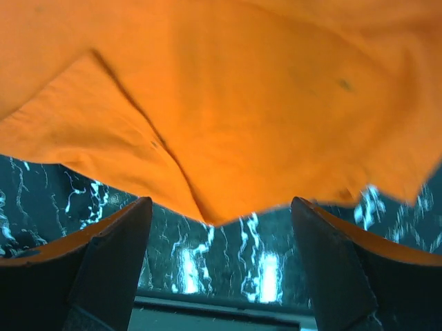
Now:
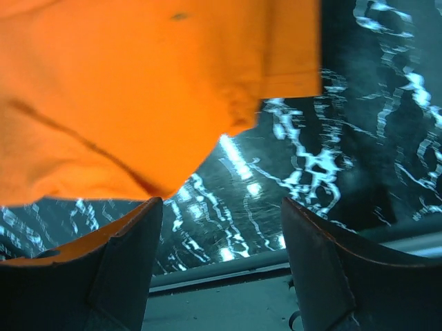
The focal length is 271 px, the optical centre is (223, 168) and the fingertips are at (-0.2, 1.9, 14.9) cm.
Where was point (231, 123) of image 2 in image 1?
[334, 193]
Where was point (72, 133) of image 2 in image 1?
[148, 118]
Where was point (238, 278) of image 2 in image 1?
[226, 315]
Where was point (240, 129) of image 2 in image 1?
[334, 199]
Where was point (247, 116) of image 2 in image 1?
[353, 194]
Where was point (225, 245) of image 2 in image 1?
[238, 283]
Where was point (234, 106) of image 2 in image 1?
[347, 182]
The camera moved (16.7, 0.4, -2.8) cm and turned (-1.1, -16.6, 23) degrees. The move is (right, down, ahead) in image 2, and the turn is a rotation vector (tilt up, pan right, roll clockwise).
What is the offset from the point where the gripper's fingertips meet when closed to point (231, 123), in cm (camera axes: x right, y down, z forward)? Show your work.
In image 1: (334, 193)
Lens distortion: small
With the camera's turn undone = (334, 193) rotated by (1.1, 16.6, -23) degrees = (439, 121)
Parallax in x = 439 - 231 = 208 px
Pixels from centre = 439 - 223 = 216 px
Depth = (focal length · move right - pixels from centre · move ahead) / parallax = (271 · 16.7 - 216 · (-2.8)) / 208 = (4525.7 - (-604.8)) / 208 = 5130.5 / 208 = 24.7 cm
Right of the camera = (x - centre x) · depth / focal length = (231 - 223) · 24.7 / 271 = 0.7 cm
Down from the camera = (y - centre y) · depth / focal length = (123 - 168) · 24.7 / 271 = -4.1 cm
From the fingertips = (right, down, depth) - fingertips = (0.7, -4.1, 24.7) - (-0.2, 1.9, 14.9) = (0.9, -6.0, 9.8) cm
Would the fingertips close on that exact spot? no
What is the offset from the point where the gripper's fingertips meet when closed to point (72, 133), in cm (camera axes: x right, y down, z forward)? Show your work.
In image 1: (148, 118)
Lens distortion: small
With the camera's turn undone = (148, 118) rotated by (1.1, 16.6, -23) degrees = (212, 132)
Parallax in x = 212 - 72 = 140 px
Pixels from centre = 212 - 223 = -11 px
Depth = (focal length · move right - pixels from centre · move ahead) / parallax = (271 · 16.7 - (-11) · (-2.8)) / 140 = (4525.7 - 30.8) / 140 = 4494.9 / 140 = 32.1 cm
Right of the camera ≈ -18.1 cm
Down from the camera ≈ -4.2 cm
From the fingertips = (right, down, depth) - fingertips = (-18.1, -4.2, 32.1) - (-0.2, 1.9, 14.9) = (-17.9, -6.1, 17.2) cm
Would the fingertips close on that exact spot? no
